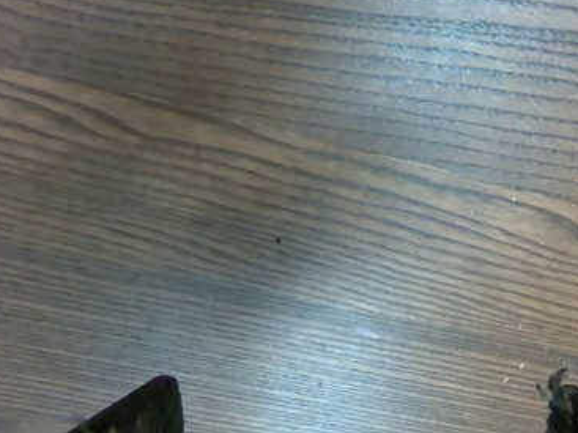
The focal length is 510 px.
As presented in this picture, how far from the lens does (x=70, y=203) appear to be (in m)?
0.225

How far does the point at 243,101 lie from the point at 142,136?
4.2 centimetres

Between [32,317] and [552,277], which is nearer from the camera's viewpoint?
[552,277]

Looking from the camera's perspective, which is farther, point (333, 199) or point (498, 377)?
point (498, 377)

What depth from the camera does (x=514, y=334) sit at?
232 mm

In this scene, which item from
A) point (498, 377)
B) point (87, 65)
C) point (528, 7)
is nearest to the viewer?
point (528, 7)

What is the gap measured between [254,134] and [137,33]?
55 mm

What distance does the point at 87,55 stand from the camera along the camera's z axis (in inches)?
8.12

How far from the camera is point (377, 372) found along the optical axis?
0.797 feet

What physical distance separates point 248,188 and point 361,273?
0.203ft

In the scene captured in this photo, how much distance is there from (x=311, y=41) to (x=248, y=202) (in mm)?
70

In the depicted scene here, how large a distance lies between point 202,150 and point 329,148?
51 mm

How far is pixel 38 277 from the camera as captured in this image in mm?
237

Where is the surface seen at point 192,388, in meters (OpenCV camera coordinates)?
(-0.044, 0.082, 0.251)

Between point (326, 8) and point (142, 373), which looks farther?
point (142, 373)

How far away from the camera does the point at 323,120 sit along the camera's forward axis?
0.207 meters

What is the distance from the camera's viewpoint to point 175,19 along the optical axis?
0.200 meters

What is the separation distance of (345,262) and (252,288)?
43 millimetres

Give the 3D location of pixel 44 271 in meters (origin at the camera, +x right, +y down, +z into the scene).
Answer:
(-0.102, 0.024, 0.236)

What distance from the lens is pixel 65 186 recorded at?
223mm

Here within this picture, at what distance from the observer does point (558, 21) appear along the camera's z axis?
0.188 m

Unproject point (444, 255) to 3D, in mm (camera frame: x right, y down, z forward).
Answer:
(70, 18, 222)

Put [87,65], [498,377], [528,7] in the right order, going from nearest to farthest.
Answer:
[528,7] < [87,65] < [498,377]
